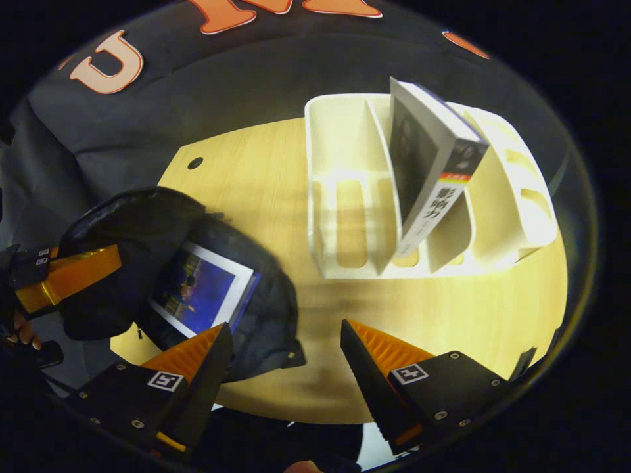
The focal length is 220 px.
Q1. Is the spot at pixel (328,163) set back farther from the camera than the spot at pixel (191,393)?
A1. yes

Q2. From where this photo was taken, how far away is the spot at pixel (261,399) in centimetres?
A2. about 22.8 cm

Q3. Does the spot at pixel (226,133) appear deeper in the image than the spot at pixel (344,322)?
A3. yes

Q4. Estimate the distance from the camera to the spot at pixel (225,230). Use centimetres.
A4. about 33.2 cm

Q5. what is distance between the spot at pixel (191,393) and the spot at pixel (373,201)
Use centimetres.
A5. about 35.7 cm

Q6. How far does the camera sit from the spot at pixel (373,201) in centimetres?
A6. about 34.7 cm

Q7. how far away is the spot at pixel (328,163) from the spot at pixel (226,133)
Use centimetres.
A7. about 42.4 cm

